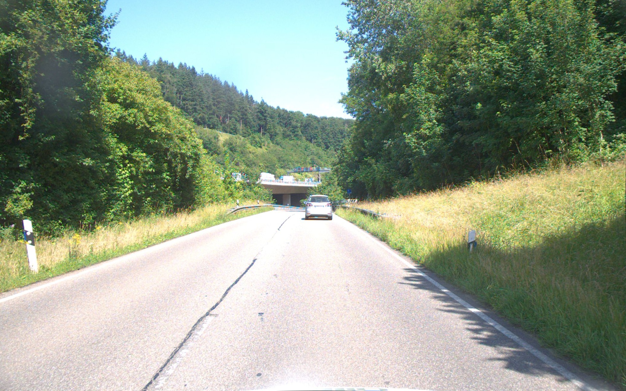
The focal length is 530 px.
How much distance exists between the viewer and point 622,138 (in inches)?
938

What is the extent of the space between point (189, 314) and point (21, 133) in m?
9.26

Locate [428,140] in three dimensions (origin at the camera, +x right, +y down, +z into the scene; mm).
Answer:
(7889, -3547, 37767)

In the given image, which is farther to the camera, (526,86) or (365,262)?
(526,86)

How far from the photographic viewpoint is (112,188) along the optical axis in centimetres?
1907

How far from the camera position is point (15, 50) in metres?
10.8

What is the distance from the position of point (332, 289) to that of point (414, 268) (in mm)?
2986

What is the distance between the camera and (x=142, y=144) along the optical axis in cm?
2158

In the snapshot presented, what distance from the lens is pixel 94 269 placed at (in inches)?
420

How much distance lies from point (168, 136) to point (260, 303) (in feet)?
59.0

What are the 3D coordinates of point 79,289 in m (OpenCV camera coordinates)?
(-3.83, 1.49, 8.47)

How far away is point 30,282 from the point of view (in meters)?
8.99

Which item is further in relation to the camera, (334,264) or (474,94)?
(474,94)

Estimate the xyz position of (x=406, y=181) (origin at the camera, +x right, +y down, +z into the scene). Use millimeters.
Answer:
(7457, -839, 44697)

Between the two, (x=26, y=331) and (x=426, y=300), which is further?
(x=426, y=300)

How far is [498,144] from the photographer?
34110mm

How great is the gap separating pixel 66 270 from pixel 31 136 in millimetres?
5030

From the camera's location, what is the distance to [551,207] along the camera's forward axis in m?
14.1

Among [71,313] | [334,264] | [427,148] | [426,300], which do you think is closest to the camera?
[71,313]

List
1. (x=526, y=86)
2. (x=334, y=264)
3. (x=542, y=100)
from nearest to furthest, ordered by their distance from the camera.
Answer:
(x=334, y=264)
(x=526, y=86)
(x=542, y=100)

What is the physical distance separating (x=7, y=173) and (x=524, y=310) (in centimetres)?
1243

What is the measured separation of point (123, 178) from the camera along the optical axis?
19177mm

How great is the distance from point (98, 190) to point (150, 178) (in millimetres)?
4978
